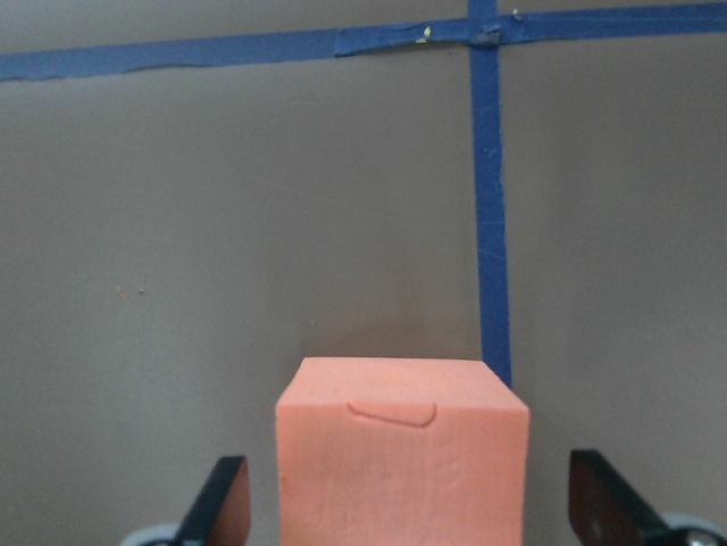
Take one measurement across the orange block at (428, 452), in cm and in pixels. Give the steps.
Actual size ≈ 5.9 cm
Edge pixels: (277, 452), (525, 452)
Apparent size = 525 − 277 = 248 px
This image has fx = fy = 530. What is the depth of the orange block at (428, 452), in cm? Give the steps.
Distance from the camera = focal length × actual size / apparent size = 530 × 5.9 / 248 = 12.6 cm
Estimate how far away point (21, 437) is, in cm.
18.6
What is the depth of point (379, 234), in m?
0.18
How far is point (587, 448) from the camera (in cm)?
18.4
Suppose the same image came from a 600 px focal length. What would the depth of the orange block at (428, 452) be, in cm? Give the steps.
Distance from the camera = focal length × actual size / apparent size = 600 × 5.9 / 248 = 14.3 cm
